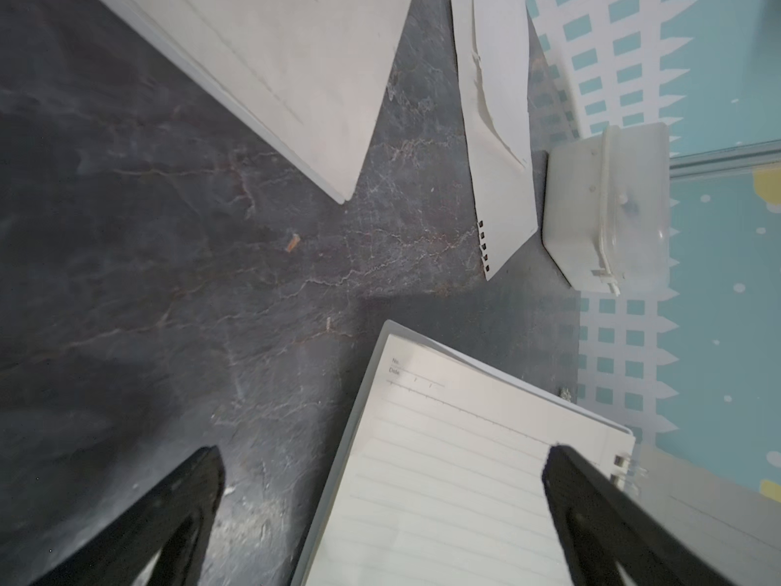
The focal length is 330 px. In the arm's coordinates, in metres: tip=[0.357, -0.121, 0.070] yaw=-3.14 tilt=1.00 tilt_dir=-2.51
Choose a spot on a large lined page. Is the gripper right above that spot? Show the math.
Large lined page: at (440, 515)
Where the gripper would land: (266, 423)
Offset right in the picture ≈ 0.072 m
Offset up in the picture ≈ -0.053 m
Picture right, in the arm's axes = (cos(yaw), sin(yaw)) = (cos(-3.14), sin(-3.14)) = (-1.000, -0.002)
Picture up, in the arm's axes = (-sin(yaw), cos(yaw)) = (0.002, -1.000)
Move = offset right * picture right + offset up * picture up = 0.072 * (-1.000, -0.002) + (-0.053) * (0.002, -1.000) = (-0.072, 0.053) m
Goal = tip + move = (0.357, -0.121) + (-0.072, 0.053) = (0.285, -0.068) m
Length of the move = sqrt((-0.072)^2 + 0.053^2) = 0.089 m
Lined up (within 0.02 m)? 0.089 >= 0.02, so no
